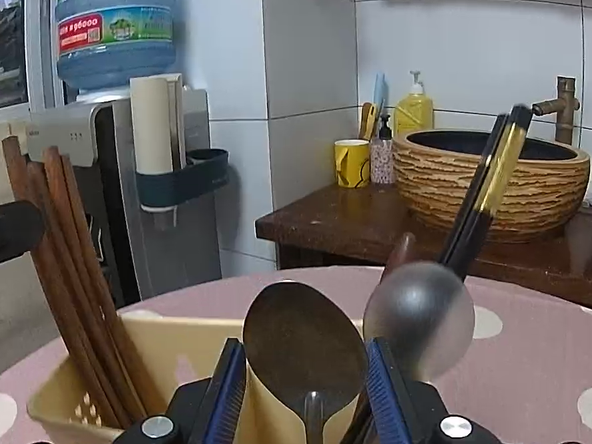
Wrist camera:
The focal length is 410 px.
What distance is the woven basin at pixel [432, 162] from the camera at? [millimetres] The depth is 606 millimetres.
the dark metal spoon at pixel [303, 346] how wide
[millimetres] Looks like 33 millimetres.
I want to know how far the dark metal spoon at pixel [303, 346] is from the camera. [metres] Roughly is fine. The dark metal spoon at pixel [303, 346] sits about 0.12 metres away.
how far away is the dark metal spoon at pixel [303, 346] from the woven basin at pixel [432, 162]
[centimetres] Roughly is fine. Around 55 centimetres.
